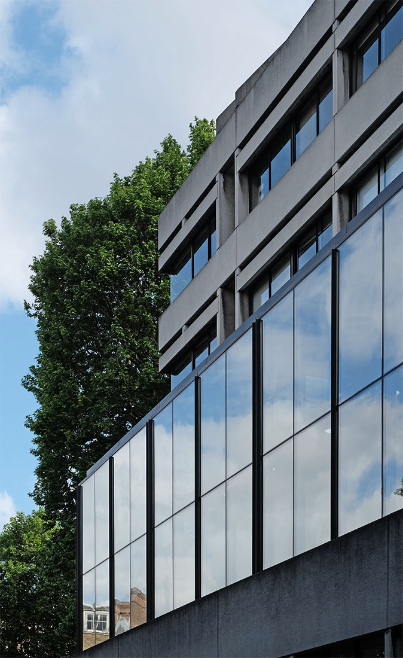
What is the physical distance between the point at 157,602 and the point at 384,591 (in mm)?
12343

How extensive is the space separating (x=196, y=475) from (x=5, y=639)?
24.6m

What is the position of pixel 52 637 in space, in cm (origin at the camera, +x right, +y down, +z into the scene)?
(-612, 1266, 4009)

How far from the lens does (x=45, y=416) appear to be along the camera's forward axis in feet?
126

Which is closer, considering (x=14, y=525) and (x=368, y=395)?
(x=368, y=395)

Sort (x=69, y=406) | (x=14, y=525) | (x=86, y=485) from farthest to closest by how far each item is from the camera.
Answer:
(x=14, y=525), (x=69, y=406), (x=86, y=485)

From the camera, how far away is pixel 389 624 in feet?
41.7

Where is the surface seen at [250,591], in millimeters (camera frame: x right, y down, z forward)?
(870, 4691, 17453)

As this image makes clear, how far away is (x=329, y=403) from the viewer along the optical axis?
52.6ft

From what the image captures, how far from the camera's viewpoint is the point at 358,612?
13508 mm

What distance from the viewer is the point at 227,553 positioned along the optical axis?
20250 millimetres

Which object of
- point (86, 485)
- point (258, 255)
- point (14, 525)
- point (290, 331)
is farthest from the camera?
point (14, 525)

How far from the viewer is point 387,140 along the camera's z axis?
20234 mm

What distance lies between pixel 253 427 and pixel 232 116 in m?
12.9

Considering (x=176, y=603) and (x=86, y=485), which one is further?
(x=86, y=485)

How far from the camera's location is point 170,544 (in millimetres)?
23891

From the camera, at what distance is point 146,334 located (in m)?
40.5

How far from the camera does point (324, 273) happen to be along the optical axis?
1655 cm

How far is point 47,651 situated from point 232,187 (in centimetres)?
2292

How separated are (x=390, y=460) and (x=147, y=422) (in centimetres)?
1301

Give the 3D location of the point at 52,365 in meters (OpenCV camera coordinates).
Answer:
(-6.02, 1.46, 39.59)

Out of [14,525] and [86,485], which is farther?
[14,525]

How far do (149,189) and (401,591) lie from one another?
1274 inches
